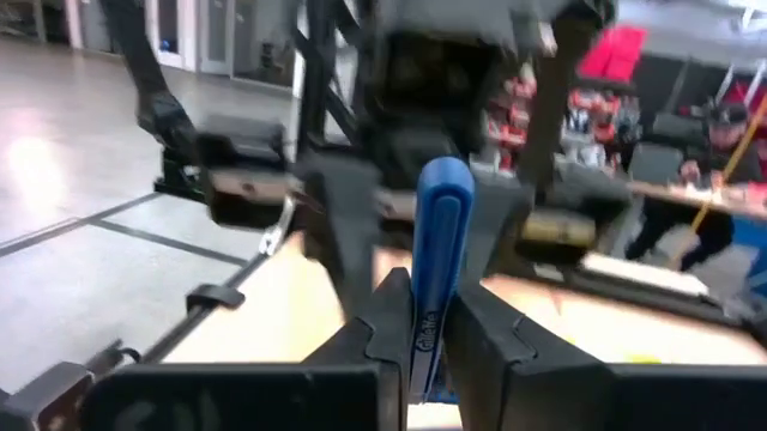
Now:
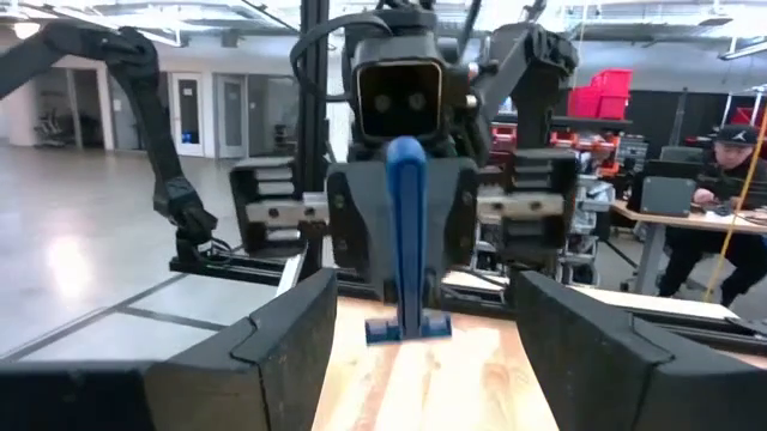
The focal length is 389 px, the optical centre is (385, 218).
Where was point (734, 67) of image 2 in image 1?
[742, 40]
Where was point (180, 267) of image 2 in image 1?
[164, 189]
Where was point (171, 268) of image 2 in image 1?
[155, 189]
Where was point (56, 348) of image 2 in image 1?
[22, 258]
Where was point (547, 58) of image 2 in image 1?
[593, 3]
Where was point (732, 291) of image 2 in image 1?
[691, 260]
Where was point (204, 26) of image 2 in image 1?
out of view
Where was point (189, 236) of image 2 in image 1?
[177, 157]
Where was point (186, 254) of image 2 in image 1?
[173, 176]
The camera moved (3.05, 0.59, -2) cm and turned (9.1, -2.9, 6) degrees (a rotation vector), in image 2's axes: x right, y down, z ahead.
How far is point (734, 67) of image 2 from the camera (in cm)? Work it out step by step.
Match in image 1: (742, 40)
Lens distortion: small
With the camera's turn undone = (742, 40) rotated by (-9.1, 2.9, -6) degrees = (737, 68)
Disparity in x = 737 − 734 = 3 px, too small to triangulate
Depth by eye ≈ 379.3 cm
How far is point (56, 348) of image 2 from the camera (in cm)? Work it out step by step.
Match in image 1: (22, 258)
Lens distortion: small
With the camera's turn undone = (22, 258) rotated by (-9.1, 2.9, -6) degrees = (54, 356)
Disparity in y = 356 − 348 = 8 px, too small to triangulate
Depth by eye ≈ 181.8 cm
